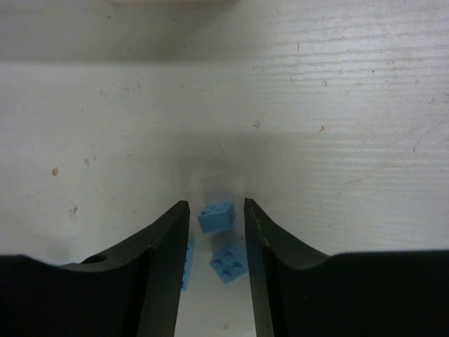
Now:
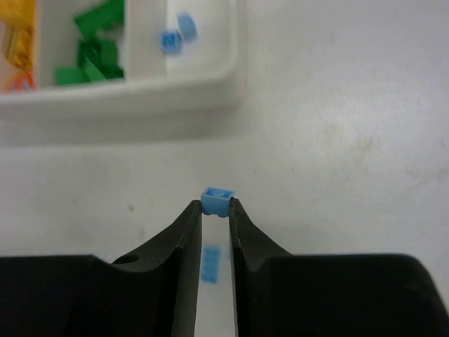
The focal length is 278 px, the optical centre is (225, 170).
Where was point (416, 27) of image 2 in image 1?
out of view
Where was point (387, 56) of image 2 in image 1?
out of view
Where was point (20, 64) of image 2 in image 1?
out of view
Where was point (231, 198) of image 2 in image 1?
on the gripper
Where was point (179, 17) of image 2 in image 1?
out of view
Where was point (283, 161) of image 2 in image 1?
[308, 112]
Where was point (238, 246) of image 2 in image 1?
on the gripper
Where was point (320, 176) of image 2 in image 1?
[367, 143]
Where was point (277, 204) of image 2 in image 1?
[289, 183]
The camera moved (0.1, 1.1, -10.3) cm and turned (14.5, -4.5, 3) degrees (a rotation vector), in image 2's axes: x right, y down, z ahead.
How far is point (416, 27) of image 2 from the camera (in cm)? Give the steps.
Same point in image 1: out of view, so can't triangulate
Depth by eye ~ 22.0 cm
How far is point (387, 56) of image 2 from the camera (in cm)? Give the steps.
Same point in image 1: out of view, so can't triangulate
Depth by eye ~ 22.5 cm
